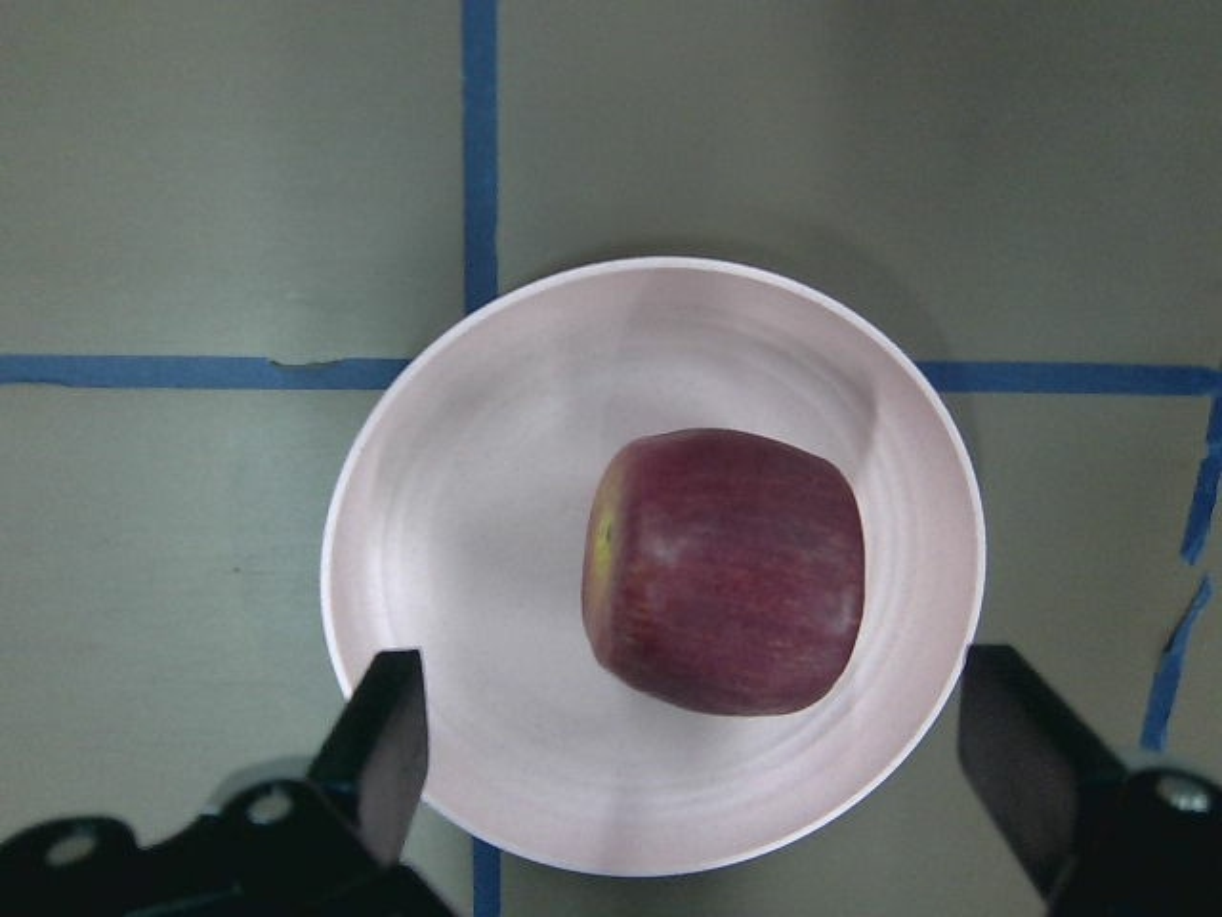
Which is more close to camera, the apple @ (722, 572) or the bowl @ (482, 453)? apple
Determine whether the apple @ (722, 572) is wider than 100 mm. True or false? False
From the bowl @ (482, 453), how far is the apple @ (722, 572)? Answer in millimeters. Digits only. 97
